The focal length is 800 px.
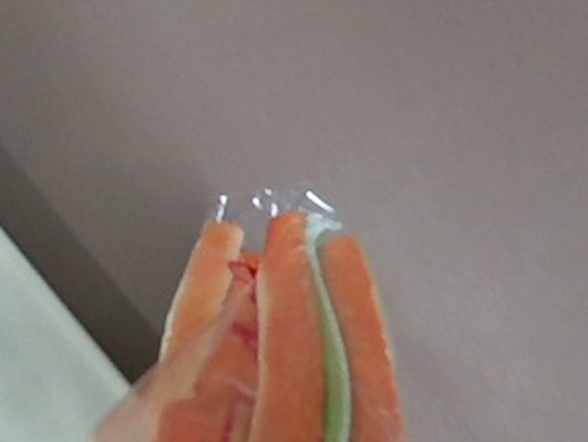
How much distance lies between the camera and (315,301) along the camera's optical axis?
157mm

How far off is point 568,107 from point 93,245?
225mm

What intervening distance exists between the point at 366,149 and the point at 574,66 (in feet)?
0.34

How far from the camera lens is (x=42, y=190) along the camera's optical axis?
1.180 ft

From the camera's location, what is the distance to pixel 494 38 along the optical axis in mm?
366

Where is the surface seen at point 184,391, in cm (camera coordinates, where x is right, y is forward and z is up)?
(-2.0, 14.2, -3.1)

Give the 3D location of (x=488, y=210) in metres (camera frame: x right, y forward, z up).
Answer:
(0.089, 0.359, 0.004)

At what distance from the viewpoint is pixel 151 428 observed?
5.48 inches

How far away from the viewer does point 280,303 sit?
15.6cm

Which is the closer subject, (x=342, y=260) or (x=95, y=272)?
(x=342, y=260)

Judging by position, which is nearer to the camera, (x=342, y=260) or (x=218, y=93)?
(x=342, y=260)

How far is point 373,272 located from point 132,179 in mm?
116

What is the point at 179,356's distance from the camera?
156 millimetres

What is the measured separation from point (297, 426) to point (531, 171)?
10.23 inches

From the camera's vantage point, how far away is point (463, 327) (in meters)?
0.35

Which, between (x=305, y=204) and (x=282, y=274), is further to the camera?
(x=305, y=204)

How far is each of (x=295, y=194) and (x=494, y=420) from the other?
0.14 meters

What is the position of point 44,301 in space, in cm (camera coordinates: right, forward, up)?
(-11.0, 35.3, -3.6)

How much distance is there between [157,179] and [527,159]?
0.17 meters

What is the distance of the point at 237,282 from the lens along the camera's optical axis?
17.2 centimetres

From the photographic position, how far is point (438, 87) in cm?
36.4
